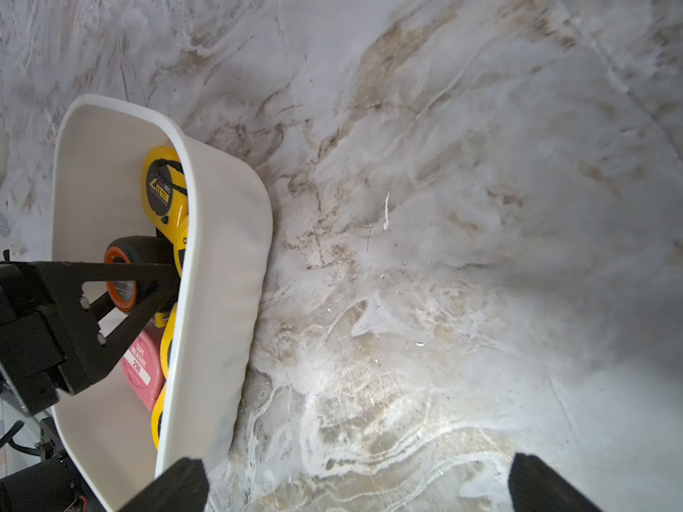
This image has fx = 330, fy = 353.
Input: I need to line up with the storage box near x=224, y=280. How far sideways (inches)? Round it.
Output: That's 3 inches to the left.
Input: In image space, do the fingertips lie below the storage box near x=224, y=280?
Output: Yes.
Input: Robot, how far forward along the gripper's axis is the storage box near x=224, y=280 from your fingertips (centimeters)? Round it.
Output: Still 10 centimeters.
